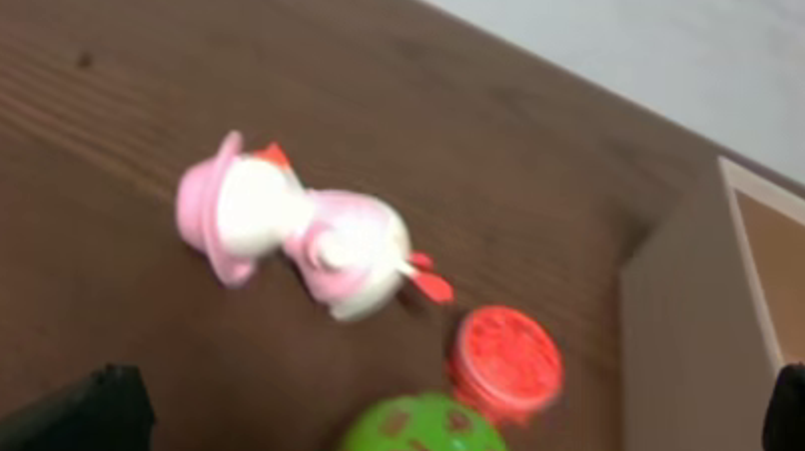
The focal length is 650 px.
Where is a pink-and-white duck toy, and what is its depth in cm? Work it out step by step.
Pixel: (248, 212)
Edge pixels: (182, 178), (396, 291)
Size in pixels = sqrt((396 - 182)**2 + (291 - 178)**2) = 242 px
Physical size ~ 10.5 cm
Distance = focal length * physical size / size in pixels = 650 * 10.5 / 242 = 28.2 cm
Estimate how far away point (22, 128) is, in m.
0.31
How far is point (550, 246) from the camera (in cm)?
41.3
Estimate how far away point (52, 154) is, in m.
0.30
